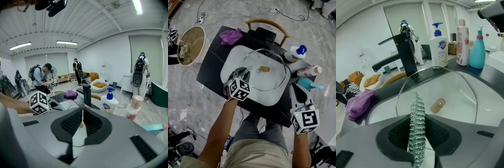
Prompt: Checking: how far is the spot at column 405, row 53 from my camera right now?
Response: 198 millimeters

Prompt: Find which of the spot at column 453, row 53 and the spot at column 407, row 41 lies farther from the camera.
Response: the spot at column 453, row 53

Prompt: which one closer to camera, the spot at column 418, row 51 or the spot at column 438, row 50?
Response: the spot at column 438, row 50

